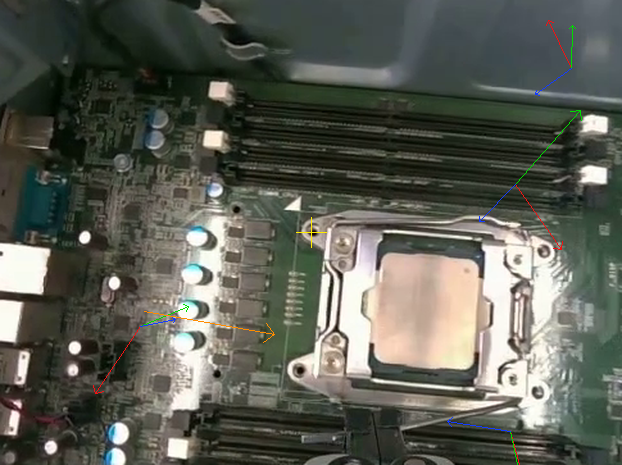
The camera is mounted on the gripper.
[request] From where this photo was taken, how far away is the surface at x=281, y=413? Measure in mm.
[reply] 197
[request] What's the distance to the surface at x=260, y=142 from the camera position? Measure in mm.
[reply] 213
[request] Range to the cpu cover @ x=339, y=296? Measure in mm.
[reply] 198
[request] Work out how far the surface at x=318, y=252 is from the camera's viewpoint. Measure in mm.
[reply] 206
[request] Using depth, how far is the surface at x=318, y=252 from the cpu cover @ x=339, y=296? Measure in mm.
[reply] 20
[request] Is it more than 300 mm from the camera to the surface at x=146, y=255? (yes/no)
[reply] no
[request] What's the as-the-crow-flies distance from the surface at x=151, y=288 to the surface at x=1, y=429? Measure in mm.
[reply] 71
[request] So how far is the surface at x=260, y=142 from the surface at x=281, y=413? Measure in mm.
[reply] 109
